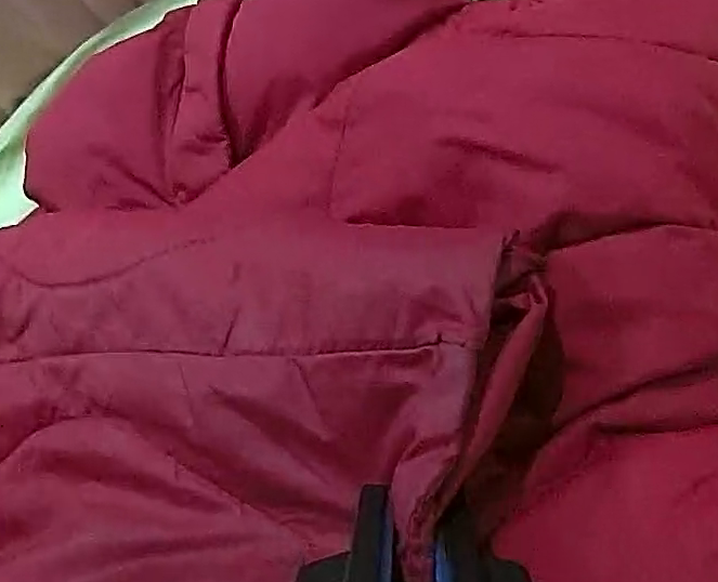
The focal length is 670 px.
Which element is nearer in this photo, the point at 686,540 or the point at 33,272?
the point at 686,540

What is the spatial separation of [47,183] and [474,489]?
0.998 ft

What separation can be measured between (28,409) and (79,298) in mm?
36

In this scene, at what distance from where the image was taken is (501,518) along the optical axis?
0.115m

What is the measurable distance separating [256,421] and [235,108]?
0.179 m

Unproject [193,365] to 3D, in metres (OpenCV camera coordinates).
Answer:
(-0.037, 0.016, 0.144)

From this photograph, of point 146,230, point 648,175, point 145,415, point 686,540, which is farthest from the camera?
point 146,230

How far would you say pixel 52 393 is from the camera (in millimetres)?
168

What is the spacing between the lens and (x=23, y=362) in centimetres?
18.0

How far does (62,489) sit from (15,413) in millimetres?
33

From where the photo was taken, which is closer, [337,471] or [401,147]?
[337,471]

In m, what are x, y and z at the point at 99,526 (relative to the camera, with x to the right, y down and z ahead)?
(-0.064, 0.056, 0.146)

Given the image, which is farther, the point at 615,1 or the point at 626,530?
the point at 615,1

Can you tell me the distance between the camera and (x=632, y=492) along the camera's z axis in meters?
0.107

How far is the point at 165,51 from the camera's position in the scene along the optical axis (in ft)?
1.006

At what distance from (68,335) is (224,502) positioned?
0.071 metres

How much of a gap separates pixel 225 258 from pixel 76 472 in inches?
2.69

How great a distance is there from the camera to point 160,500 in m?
0.144

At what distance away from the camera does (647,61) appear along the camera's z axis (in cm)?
13.3

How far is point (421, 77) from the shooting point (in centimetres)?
15.5

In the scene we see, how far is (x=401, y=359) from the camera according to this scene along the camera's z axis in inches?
4.71

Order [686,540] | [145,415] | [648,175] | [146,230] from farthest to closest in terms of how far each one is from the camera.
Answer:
[146,230] > [145,415] > [648,175] > [686,540]

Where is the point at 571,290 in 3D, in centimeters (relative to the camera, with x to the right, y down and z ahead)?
(4.0, 0.0, 12.1)
